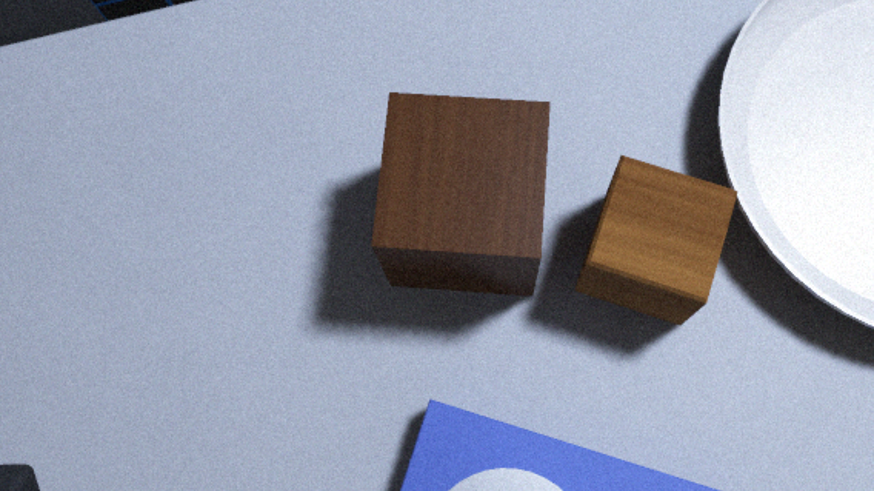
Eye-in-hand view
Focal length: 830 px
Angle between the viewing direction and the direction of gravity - 17°
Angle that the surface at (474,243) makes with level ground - 0°
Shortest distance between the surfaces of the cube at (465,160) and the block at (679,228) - 15 mm
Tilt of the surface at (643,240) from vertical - 90°
